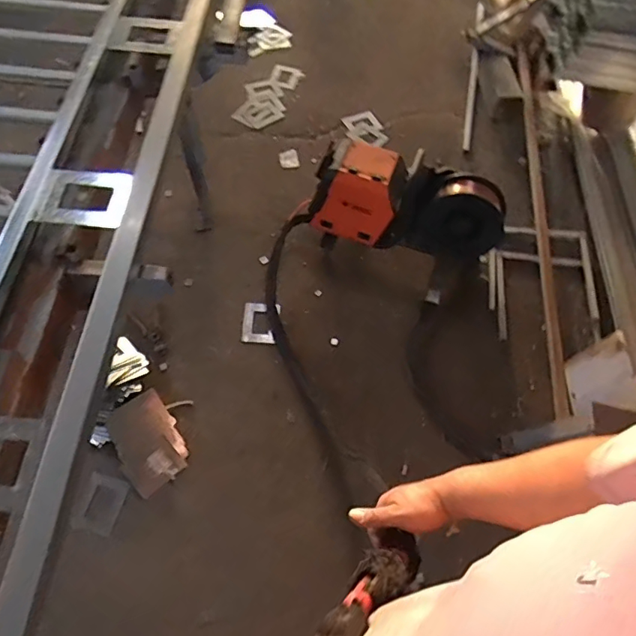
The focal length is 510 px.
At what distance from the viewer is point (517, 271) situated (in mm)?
1792

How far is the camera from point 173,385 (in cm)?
153.8

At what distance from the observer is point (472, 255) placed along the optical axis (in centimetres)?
167.9

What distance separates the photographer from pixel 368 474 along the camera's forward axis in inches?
48.57

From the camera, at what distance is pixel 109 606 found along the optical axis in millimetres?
1290

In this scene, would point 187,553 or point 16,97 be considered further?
point 16,97

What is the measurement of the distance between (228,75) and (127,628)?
188.3 cm

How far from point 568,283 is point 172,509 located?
148.0 centimetres

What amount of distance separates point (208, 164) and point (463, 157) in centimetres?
106.6

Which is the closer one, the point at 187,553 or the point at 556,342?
the point at 187,553

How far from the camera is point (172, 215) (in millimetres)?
1734

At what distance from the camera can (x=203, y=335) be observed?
1.638 metres

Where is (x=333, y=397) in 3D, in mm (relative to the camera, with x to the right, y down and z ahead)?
(48, 245, 1575)

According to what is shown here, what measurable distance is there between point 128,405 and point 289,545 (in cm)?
60.4

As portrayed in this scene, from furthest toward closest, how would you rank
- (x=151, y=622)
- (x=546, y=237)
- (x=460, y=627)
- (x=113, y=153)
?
(x=546, y=237) > (x=151, y=622) > (x=113, y=153) > (x=460, y=627)

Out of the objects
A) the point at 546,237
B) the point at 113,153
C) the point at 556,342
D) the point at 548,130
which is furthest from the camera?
the point at 548,130

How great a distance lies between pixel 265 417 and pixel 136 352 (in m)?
0.445

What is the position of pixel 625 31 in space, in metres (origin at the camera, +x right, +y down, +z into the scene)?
(0.655, -0.611, 1.084)

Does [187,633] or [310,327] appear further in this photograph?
[310,327]

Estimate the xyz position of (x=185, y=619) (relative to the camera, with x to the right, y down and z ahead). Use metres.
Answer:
(-0.341, 0.775, 1.308)

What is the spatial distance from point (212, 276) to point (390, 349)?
652mm

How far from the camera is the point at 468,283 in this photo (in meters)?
1.730

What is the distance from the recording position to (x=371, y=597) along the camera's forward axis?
0.491 metres
